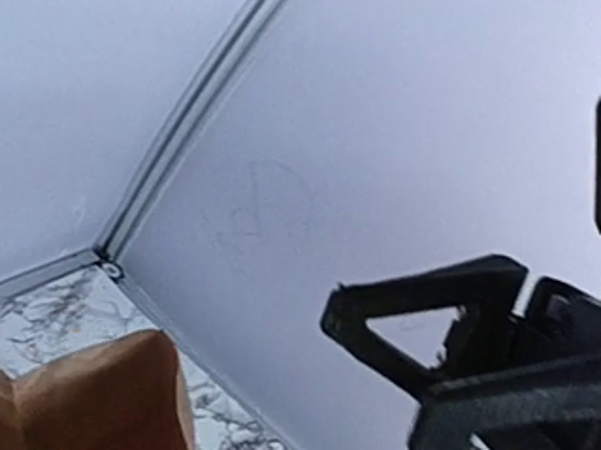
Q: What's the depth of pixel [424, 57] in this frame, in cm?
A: 66.8 cm from the camera.
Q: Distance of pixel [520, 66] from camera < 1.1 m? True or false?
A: True.
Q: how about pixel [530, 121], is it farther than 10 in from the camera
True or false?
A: True.
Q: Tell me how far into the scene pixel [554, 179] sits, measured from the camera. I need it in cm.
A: Around 63.4 cm.
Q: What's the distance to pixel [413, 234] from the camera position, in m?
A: Around 0.708 m.
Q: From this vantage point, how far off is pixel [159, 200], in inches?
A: About 32.9 in from the camera.
